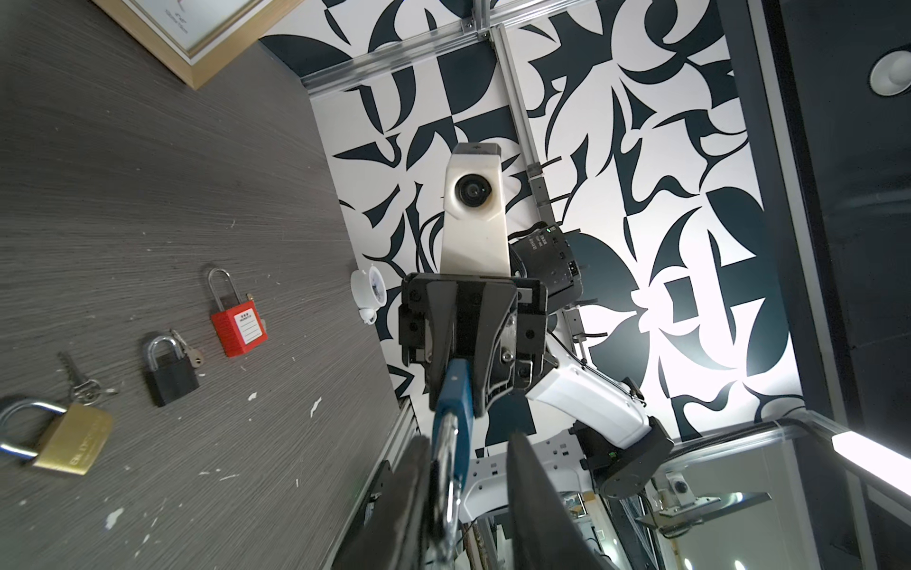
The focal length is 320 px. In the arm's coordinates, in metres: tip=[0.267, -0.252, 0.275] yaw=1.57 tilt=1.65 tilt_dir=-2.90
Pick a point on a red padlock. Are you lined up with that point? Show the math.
Red padlock: at (238, 323)
Spot straight below the gripper: left of the picture
Error right in the picture ≈ -0.030 m (measured parallel to the ground, though from here the point appears right of the landing spot)
Error up in the picture ≈ 0.233 m
Picture right, in the arm's axes = (cos(yaw), sin(yaw)) = (cos(1.57), sin(1.57)) = (0.001, 1.000)
Picture up, in the arm's axes = (-sin(yaw), cos(yaw)) = (-1.000, 0.001)
Move = error right * picture right + error up * picture up = -0.030 * (0.001, 1.000) + 0.233 * (-1.000, 0.001) = (-0.233, -0.030) m
New position = tip + move = (0.267, -0.252) + (-0.233, -0.030) = (0.034, -0.282) m
Distance to move = sqrt((-0.233)^2 + (-0.030)^2) = 0.235 m
Lined up (within 0.02 m)? 0.235 >= 0.02, so no
